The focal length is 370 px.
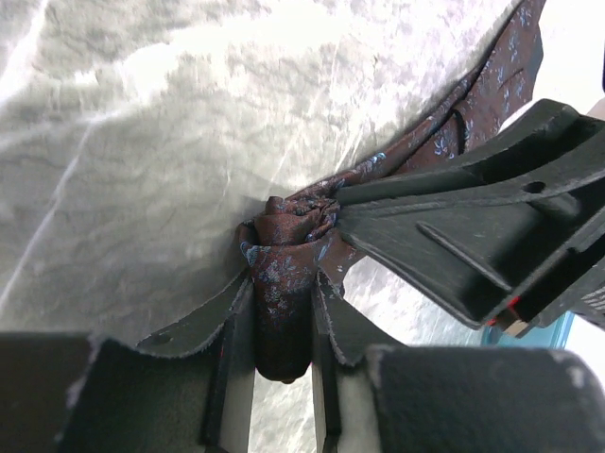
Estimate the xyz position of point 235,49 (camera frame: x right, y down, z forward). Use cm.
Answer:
(-2.3, -6.2, 12.8)

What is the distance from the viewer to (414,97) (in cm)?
22.6

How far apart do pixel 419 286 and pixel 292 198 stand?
0.069 metres

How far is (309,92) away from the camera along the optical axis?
6.25 inches

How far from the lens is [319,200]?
16.2 centimetres

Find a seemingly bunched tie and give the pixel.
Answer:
[293,222]

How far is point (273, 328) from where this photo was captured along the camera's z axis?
0.395 ft

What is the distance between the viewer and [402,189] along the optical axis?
0.583 feet

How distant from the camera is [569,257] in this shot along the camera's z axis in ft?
0.513

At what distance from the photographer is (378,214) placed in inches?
6.15

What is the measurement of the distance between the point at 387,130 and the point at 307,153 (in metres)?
0.068

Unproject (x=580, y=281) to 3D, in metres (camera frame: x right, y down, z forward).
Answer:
(0.116, 0.022, 0.152)

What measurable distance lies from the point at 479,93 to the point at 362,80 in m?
0.152

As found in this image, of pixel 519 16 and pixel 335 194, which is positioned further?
pixel 519 16

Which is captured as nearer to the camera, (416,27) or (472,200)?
(472,200)

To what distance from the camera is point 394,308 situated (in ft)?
0.901

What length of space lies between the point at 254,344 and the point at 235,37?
0.106m

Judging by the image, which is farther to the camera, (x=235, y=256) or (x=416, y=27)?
(x=416, y=27)
